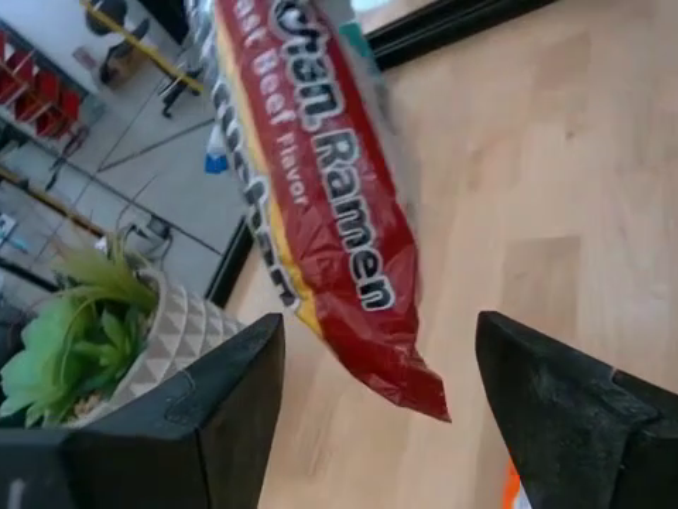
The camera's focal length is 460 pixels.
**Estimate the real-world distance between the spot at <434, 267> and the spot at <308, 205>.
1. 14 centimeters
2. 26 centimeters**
2.

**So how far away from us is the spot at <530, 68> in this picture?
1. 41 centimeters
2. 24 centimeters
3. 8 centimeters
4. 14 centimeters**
1.

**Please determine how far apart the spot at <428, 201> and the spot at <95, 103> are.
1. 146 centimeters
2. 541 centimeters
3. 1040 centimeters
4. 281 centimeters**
2.

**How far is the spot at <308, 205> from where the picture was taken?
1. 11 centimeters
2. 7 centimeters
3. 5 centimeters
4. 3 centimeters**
1.

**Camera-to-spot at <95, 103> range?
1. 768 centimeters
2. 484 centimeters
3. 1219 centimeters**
2.

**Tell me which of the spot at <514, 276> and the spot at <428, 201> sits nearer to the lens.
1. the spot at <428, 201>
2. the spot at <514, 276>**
2.

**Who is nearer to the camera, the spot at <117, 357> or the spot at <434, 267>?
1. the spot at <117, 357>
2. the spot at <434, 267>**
1.

